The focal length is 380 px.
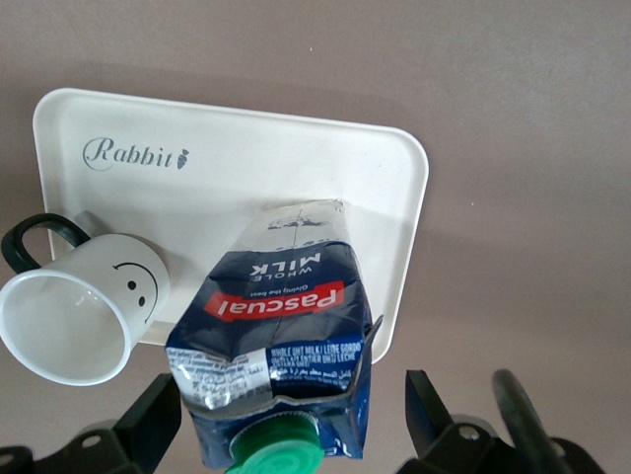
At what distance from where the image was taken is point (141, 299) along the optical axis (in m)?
0.289

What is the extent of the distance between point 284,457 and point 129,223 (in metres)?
0.270

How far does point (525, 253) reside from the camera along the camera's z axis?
326 mm

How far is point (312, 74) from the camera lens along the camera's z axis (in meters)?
0.283

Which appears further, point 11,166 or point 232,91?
point 11,166

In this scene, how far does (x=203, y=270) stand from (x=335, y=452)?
0.780ft

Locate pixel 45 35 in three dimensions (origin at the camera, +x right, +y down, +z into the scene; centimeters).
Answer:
(-20.2, -15.1, 28.1)

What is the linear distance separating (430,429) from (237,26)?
0.279m

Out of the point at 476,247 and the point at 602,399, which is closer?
the point at 476,247

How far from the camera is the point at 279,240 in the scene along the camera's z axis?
8.59 inches

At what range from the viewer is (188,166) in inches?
12.12

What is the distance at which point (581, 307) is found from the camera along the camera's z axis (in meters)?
0.342

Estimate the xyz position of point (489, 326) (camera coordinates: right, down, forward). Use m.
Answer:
(0.159, 0.081, 0.353)

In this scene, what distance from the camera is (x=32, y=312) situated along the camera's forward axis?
0.917 feet

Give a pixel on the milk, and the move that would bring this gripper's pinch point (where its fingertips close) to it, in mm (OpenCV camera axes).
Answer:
(281,336), offset (-1, -28, -38)

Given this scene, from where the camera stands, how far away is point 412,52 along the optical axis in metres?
0.274

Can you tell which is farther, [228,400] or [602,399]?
[602,399]

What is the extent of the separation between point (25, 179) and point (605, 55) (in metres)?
0.464
